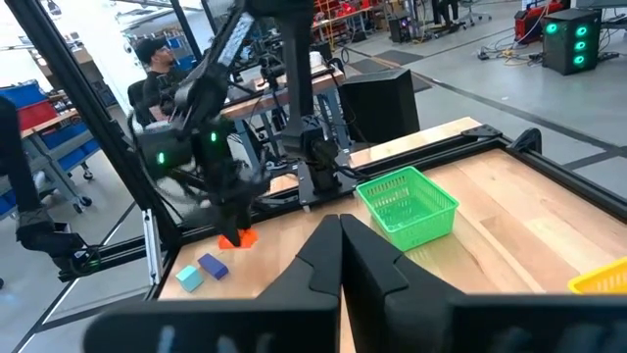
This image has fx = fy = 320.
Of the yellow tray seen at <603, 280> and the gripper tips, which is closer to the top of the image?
The gripper tips.
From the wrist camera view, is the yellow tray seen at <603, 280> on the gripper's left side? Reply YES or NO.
NO
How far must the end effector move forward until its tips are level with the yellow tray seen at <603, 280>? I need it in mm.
Approximately 151 mm.
